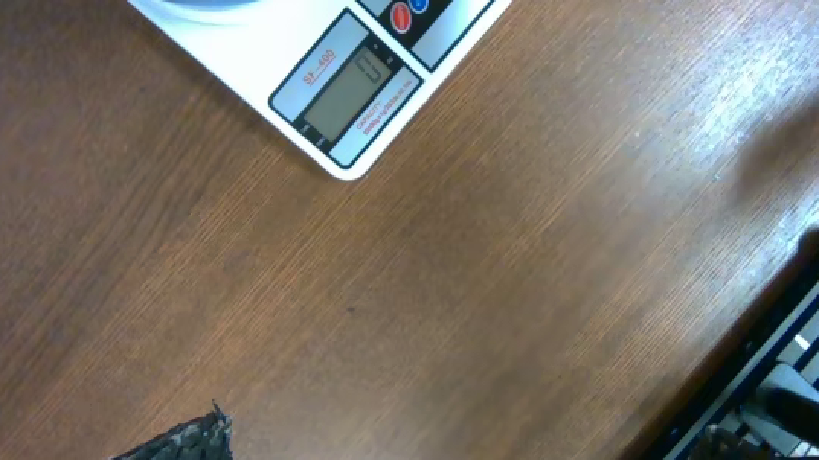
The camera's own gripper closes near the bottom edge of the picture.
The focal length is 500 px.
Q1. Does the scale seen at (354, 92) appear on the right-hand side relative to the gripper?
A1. no

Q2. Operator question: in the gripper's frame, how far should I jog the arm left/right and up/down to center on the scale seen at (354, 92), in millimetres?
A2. left by 63 millimetres, up by 43 millimetres

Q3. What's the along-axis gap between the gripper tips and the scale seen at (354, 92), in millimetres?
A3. about 219 millimetres

